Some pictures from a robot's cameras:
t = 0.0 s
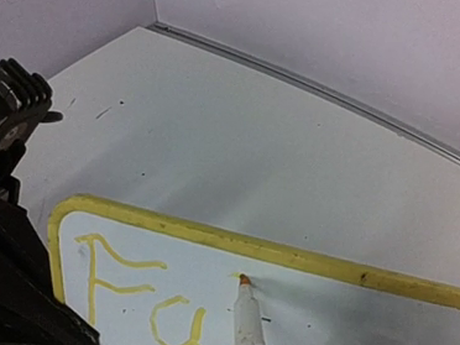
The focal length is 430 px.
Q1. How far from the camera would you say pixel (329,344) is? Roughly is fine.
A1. 0.14 meters

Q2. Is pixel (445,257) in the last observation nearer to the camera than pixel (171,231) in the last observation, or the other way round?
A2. pixel (171,231) in the last observation

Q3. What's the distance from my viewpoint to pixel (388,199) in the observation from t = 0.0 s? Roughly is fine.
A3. 0.42 meters

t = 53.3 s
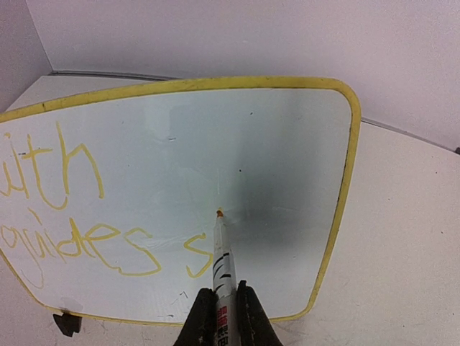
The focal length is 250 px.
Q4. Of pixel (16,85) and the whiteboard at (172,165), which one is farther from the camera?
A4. pixel (16,85)

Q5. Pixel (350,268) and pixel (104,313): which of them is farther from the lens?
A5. pixel (350,268)

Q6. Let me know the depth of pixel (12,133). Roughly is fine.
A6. 0.13 meters

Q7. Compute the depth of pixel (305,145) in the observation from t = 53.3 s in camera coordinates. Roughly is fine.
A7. 0.13 meters

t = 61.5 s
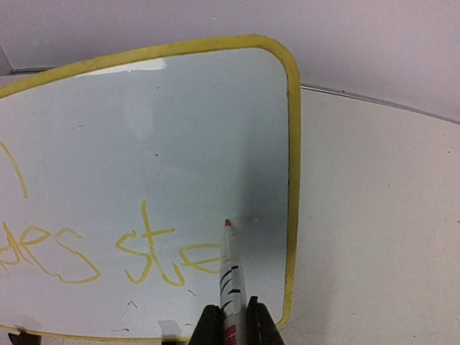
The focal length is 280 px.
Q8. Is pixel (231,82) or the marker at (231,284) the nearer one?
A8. the marker at (231,284)

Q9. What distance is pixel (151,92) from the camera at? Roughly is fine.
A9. 0.12 meters

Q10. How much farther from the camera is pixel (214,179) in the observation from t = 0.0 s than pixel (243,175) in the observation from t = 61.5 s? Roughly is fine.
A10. 0.31 meters

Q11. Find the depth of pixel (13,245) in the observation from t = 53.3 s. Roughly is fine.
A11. 0.17 meters

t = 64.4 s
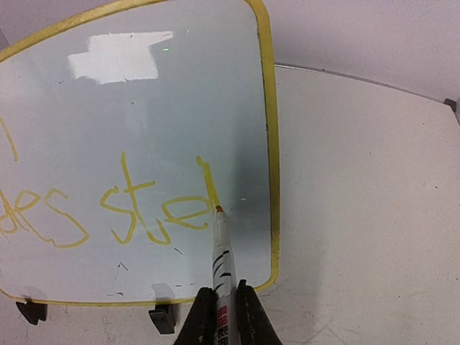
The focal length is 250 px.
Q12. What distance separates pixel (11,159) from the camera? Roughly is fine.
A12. 0.12 meters

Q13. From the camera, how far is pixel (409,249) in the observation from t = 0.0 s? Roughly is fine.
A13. 0.37 meters

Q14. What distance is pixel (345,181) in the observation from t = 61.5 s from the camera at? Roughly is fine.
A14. 0.32 meters

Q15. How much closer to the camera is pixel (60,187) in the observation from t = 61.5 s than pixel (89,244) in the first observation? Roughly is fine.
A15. 0.03 meters

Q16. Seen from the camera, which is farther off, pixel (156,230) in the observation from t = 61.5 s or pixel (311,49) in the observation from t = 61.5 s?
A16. pixel (311,49) in the observation from t = 61.5 s

